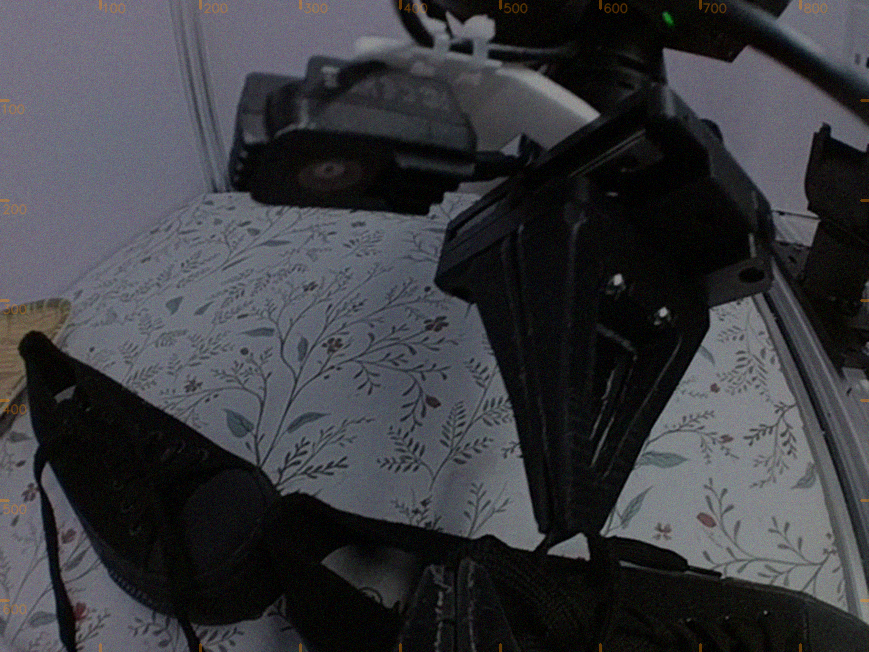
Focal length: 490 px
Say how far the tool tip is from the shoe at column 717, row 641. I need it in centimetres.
About 10.1 centimetres straight-line.
